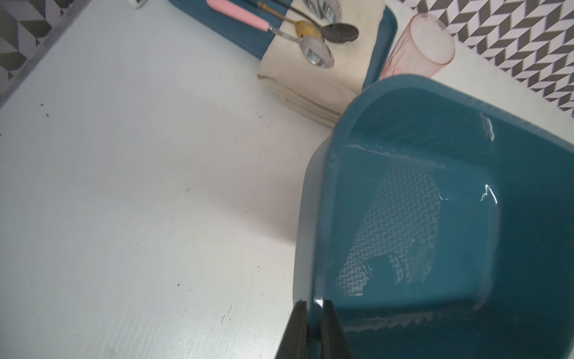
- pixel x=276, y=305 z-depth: 239 mm
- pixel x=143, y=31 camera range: 268 mm
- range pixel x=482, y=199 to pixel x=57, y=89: 485 mm
